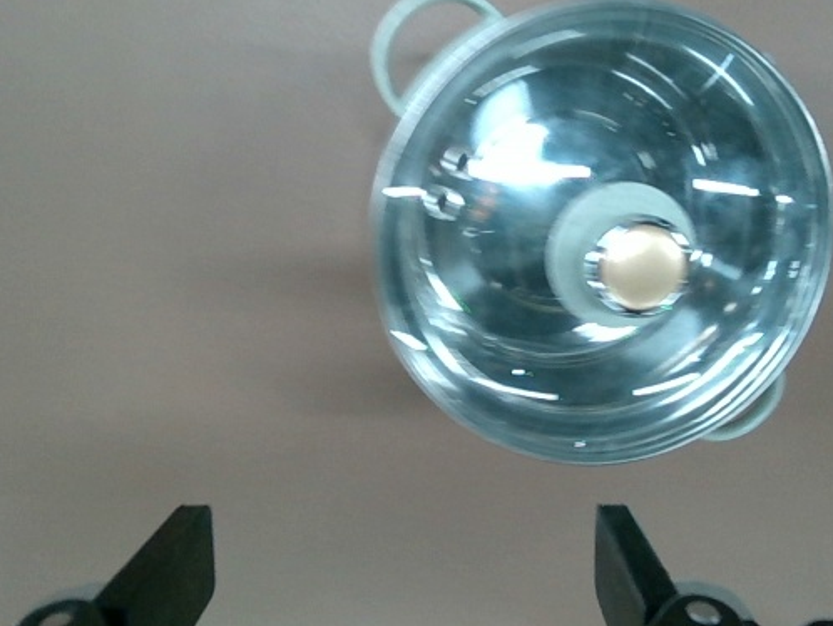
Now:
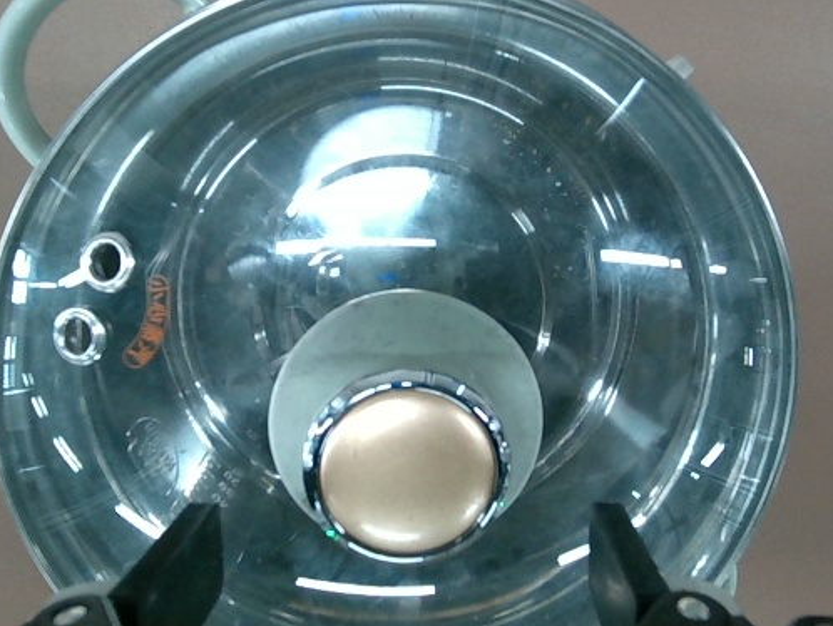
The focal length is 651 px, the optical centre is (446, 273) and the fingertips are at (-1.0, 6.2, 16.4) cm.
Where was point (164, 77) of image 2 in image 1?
[481, 60]
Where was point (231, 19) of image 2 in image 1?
[520, 29]
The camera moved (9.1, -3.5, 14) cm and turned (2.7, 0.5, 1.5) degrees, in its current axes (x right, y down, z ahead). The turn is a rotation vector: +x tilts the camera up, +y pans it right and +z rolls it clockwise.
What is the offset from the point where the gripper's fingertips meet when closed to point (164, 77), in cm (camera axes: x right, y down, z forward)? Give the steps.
Same point in image 1: (481, 60)
Lens distortion: small
Corrected for the turn = (481, 60) rotated by (-2.7, -0.5, -1.5) degrees = (470, 93)
Shift in x = 470 - 164 = 306 px
Pixels from centre = 470 - 446 = 24 px
Depth = (focal length · move right - pixels from centre · move ahead) / shift = (651 · 9.1 - 24 · 14) / 306 = (5924.1 - 336) / 306 = 5588.1 / 306 = 18.3 cm
Right of the camera = (x - centre x) · depth / focal length = (164 - 446) · 18.3 / 651 = -7.9 cm
Down from the camera = (y - centre y) · depth / focal length = (77 - 273) · 18.3 / 651 = -5.5 cm
Offset = (right, down, depth) - fingertips = (-7.9, -5.5, 18.3) - (-1.0, 6.2, 16.4) = (-6.9, -11.7, 1.9) cm
Between the fingers? no
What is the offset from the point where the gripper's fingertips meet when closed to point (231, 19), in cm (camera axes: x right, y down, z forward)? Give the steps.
Same point in image 1: (520, 29)
Lens distortion: small
Corrected for the turn = (520, 29) rotated by (-2.7, -0.5, -1.5) degrees = (507, 62)
Shift in x = 507 - 231 = 276 px
Pixels from centre = 507 - 446 = 61 px
Depth = (focal length · move right - pixels from centre · move ahead) / shift = (651 · 9.1 - 61 · 14) / 276 = (5924.1 - 854) / 276 = 5070.1 / 276 = 18.4 cm
Right of the camera = (x - centre x) · depth / focal length = (231 - 446) · 18.4 / 651 = -6.1 cm
Down from the camera = (y - centre y) · depth / focal length = (19 - 273) · 18.4 / 651 = -7.2 cm
Offset = (right, down, depth) - fingertips = (-6.1, -7.2, 18.4) - (-1.0, 6.2, 16.4) = (-5.1, -13.4, 2.0) cm
Between the fingers? no
